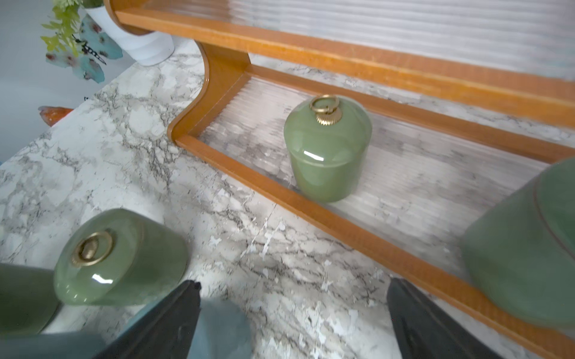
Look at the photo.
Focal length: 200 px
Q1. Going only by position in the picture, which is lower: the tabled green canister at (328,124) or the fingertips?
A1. the fingertips

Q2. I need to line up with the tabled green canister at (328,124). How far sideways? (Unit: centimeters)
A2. right: 2.5cm

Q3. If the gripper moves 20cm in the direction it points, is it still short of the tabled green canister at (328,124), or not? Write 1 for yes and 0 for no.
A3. 0

